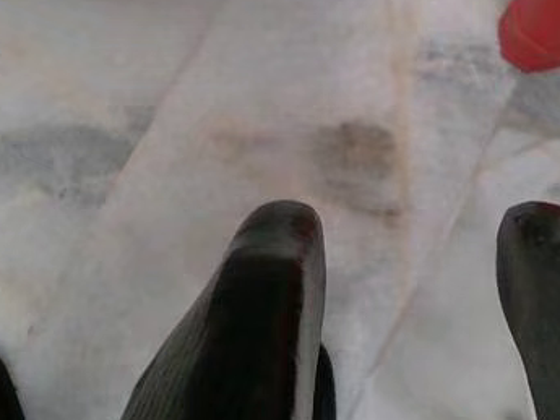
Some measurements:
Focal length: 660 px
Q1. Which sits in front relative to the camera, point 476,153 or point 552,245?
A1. Point 552,245.

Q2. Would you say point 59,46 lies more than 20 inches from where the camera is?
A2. Yes.

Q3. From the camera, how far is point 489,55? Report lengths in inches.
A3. 26.7 inches.

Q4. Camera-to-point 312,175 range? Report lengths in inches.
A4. 26.6 inches.

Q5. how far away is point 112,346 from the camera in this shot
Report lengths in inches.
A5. 26.3 inches.

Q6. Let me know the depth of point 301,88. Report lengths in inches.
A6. 27.0 inches.

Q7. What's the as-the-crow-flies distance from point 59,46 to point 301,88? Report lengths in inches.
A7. 10.4 inches.

